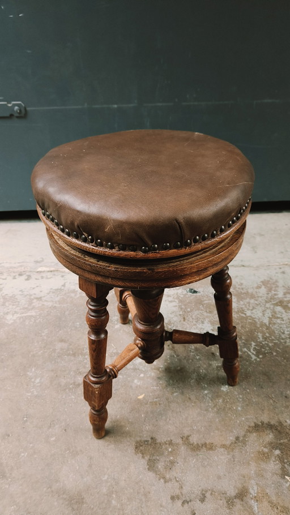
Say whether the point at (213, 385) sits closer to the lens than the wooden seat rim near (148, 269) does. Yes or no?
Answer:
No
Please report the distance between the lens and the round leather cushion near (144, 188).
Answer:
About 84.9 centimetres
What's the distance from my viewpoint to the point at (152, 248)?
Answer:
About 82.3 centimetres
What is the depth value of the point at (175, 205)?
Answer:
About 81.4 centimetres
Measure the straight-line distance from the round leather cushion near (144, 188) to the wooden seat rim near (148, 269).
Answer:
About 12.9 centimetres
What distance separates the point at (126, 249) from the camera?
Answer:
About 82.9 centimetres
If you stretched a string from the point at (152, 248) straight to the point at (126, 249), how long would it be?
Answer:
About 4.0 centimetres
